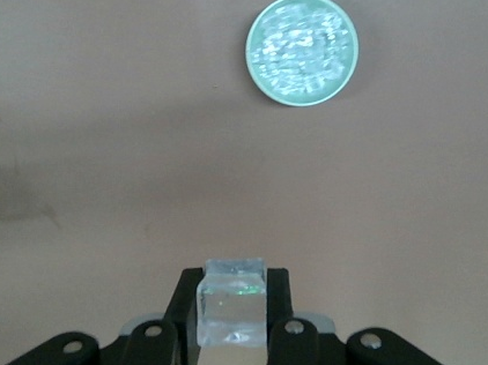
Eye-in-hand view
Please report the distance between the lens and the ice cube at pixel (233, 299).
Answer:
roughly 0.138 m
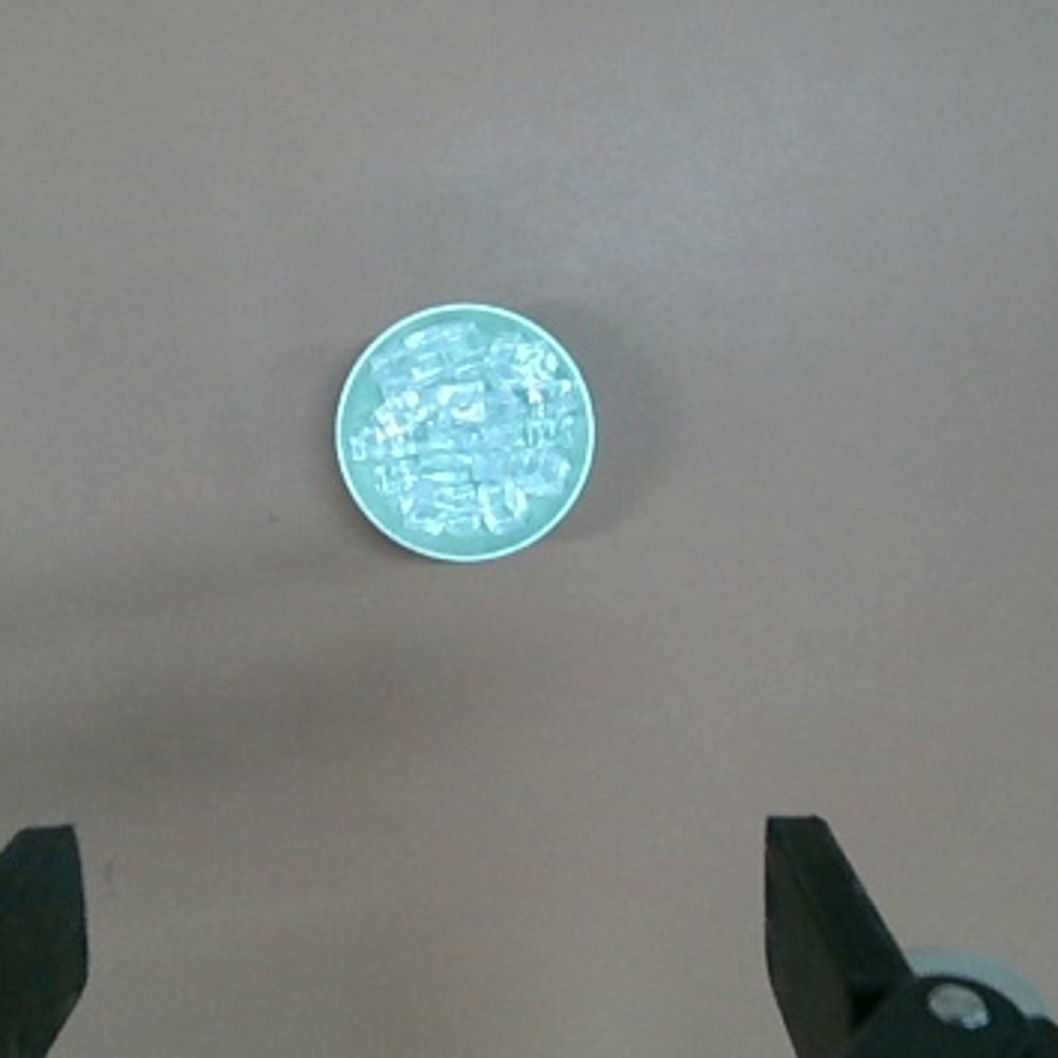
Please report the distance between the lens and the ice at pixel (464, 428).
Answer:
roughly 0.618 m
